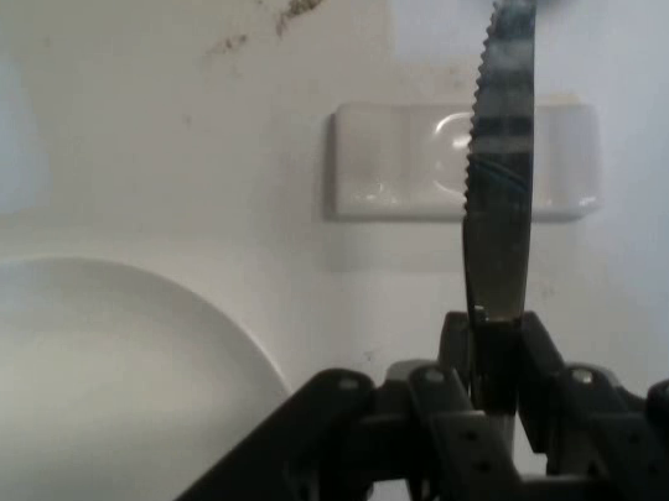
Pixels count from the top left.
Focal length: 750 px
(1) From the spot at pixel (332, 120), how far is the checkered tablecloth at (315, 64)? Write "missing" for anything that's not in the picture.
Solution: missing
(2) Let me know the depth of the spot at pixel (482, 256).
Solution: 174 millimeters.
(3) Where in the image can you see a serrated knife? Write "missing" for anything that's not in the picture.
Solution: (499, 183)
(4) Distance of the plate at (78, 393) relative to the spot at pixel (227, 312)? Write "missing" for anything that's not in the picture.
Solution: 62 millimeters.
